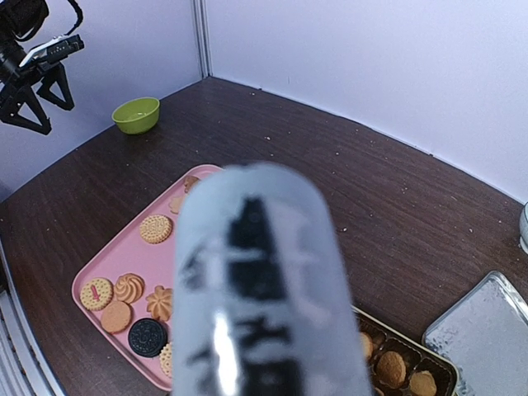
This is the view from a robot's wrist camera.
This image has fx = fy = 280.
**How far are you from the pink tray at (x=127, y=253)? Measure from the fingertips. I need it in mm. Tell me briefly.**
Something like 329 mm.

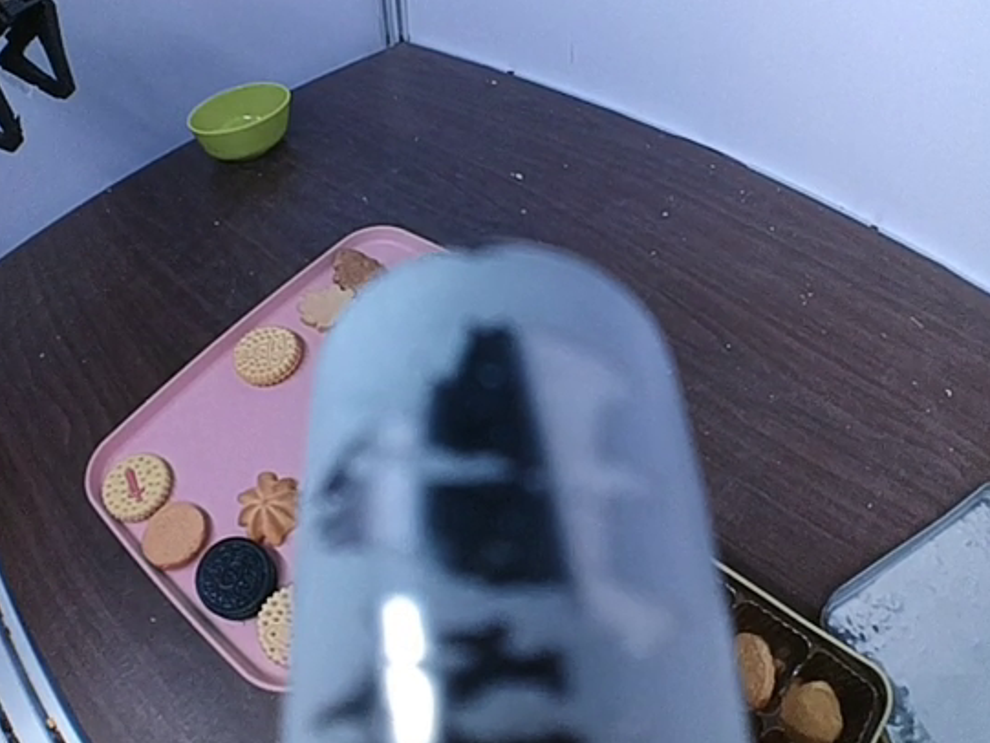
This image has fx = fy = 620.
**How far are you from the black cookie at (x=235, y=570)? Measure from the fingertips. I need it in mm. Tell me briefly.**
Something like 263 mm.

